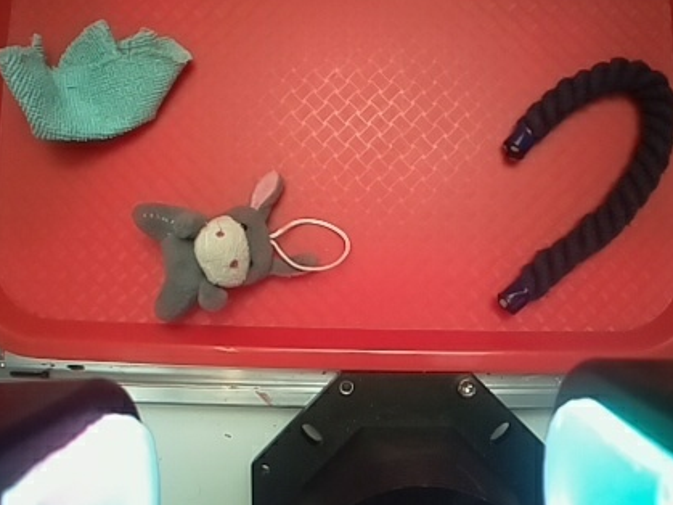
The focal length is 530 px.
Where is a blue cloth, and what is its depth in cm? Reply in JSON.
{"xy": [89, 82], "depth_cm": 28.0}
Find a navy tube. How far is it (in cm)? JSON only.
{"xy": [656, 135], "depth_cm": 28.2}
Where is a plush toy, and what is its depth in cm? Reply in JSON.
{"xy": [216, 251], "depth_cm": 24.9}
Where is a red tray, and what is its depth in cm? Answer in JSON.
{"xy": [371, 37], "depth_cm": 29.7}
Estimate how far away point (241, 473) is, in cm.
28.0
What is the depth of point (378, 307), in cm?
28.5
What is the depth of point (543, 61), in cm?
29.3
